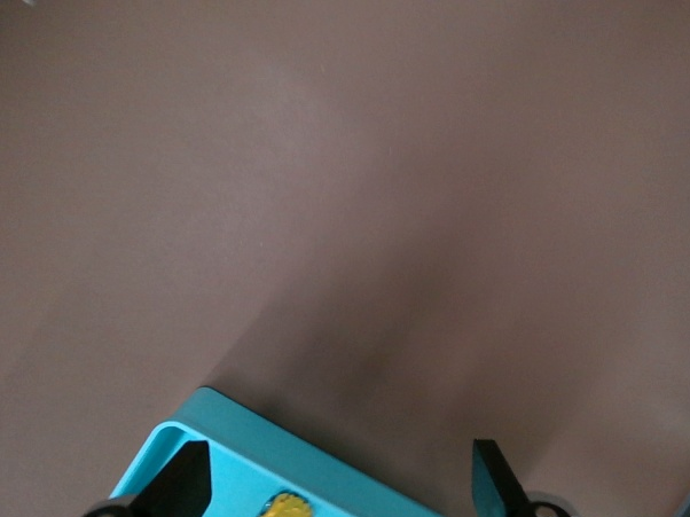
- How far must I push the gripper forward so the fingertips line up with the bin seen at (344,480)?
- ~22.5 centimeters.
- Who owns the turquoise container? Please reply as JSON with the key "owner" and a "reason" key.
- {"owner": null, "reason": "The photo can't show who owns the container."}
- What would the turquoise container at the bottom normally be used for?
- It is normally used for holding or storing small items.
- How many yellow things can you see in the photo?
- Just one
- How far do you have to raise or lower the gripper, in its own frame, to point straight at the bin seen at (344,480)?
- 14.0 centimeters down.
